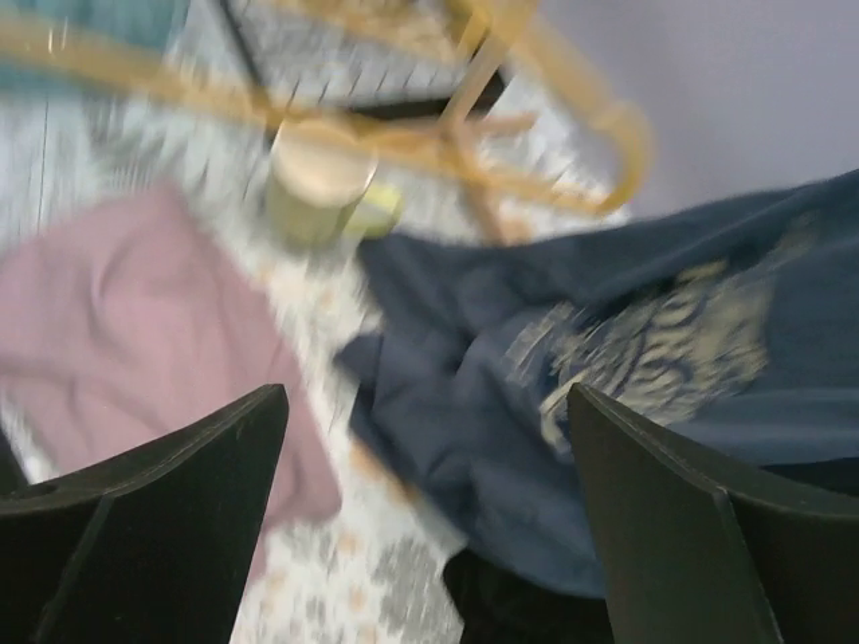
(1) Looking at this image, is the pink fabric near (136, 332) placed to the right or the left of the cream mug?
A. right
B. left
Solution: B
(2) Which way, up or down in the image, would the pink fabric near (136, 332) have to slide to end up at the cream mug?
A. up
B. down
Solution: A
